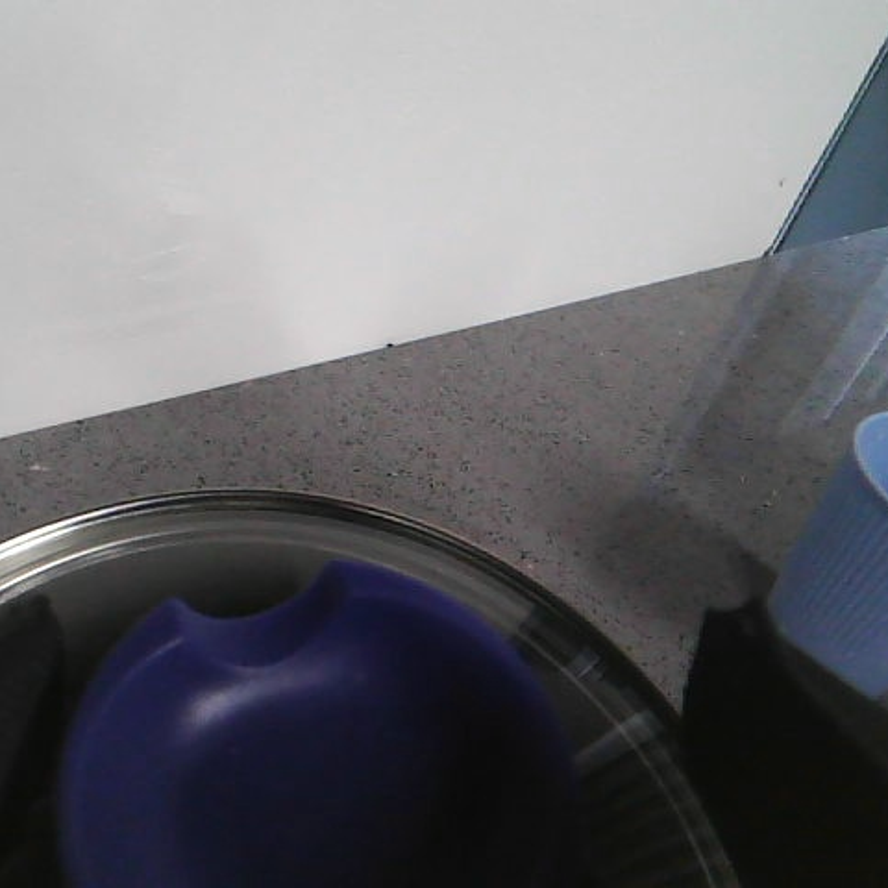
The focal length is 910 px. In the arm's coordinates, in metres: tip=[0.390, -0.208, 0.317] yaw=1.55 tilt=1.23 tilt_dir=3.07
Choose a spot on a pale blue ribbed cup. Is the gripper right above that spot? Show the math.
Pale blue ribbed cup: pixel (874, 592)
Going straight down, the gripper lands at: (370, 698)
Error right in the picture ≈ 0.209 m
Error up in the picture ≈ 0.148 m
Picture right, in the arm's axes = (cos(yaw), sin(yaw)) = (cos(1.55), sin(1.55)) = (0.021, 1.000)
Picture up, in the arm's axes = (-sin(yaw), cos(yaw)) = (-1.000, 0.021)
Move = error right × picture right + error up × picture up = 0.209 × (0.021, 1.000) + 0.148 × (-1.000, 0.021) = (-0.144, 0.212) m
Goal = tip + move = (0.390, -0.208) + (-0.144, 0.212) = (0.246, 0.004) m
Length of the move = √((-0.144)² + 0.212²) = 0.256 m
Lined up (within 0.02 m)? 0.256 ≥ 0.02, so no
